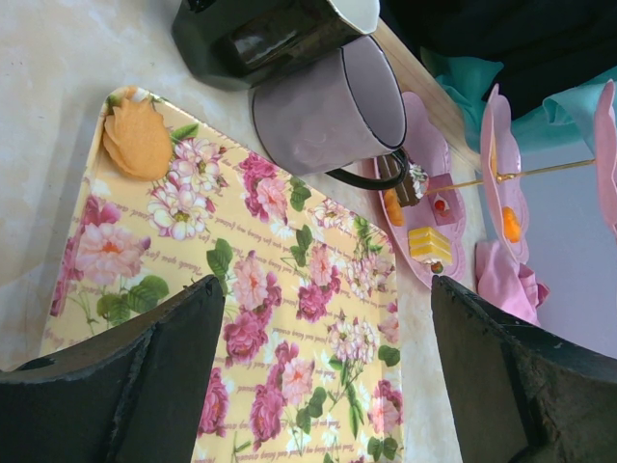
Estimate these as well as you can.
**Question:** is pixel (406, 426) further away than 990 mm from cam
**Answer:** Nope

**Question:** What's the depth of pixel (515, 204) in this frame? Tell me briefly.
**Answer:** The range from the camera to pixel (515, 204) is 512 mm.

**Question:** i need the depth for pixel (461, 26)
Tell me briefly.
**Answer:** Pixel (461, 26) sits 528 mm from the camera.

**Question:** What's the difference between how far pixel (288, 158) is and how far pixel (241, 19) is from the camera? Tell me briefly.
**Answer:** Seen from the camera, pixel (288, 158) lies further off than pixel (241, 19) by about 80 mm.

